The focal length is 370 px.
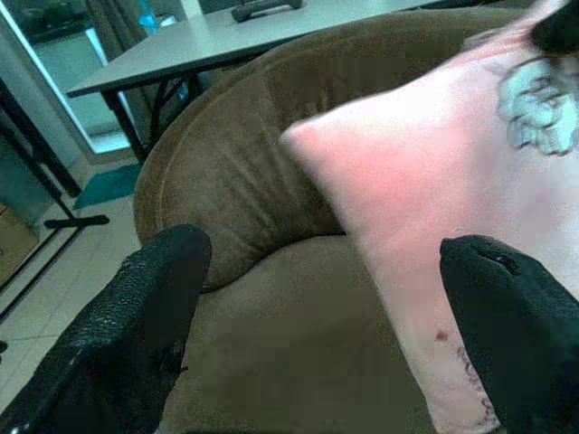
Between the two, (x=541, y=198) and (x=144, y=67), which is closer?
(x=541, y=198)

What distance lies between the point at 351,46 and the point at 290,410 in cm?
57.5

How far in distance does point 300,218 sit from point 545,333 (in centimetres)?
68.4

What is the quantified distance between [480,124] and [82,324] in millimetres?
326

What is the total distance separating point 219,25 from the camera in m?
1.044

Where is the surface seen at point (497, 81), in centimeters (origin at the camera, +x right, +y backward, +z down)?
(16.8, -30.9, -11.3)

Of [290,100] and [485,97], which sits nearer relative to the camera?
[485,97]

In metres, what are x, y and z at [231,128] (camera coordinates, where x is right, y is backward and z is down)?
(-0.115, -0.667, -0.160)

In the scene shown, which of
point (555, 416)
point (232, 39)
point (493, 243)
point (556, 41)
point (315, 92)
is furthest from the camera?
point (232, 39)

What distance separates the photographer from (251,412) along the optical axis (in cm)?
49.6

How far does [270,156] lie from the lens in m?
0.687

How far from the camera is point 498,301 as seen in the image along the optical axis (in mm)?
75

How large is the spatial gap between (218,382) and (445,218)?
1.347 ft

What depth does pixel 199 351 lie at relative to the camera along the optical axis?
0.603 metres

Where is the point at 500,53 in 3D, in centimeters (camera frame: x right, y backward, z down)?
(17.4, -31.5, -14.0)

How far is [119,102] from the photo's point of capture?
90.7cm

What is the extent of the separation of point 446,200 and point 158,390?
0.294 metres

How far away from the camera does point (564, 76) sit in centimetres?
30.2

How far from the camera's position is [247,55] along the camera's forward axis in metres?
0.772

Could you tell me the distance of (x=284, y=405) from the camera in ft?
1.606

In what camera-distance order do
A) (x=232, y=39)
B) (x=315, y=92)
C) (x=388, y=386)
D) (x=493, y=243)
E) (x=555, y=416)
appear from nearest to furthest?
(x=555, y=416)
(x=493, y=243)
(x=388, y=386)
(x=315, y=92)
(x=232, y=39)

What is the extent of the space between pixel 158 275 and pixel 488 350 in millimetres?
70

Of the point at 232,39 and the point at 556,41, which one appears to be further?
the point at 232,39
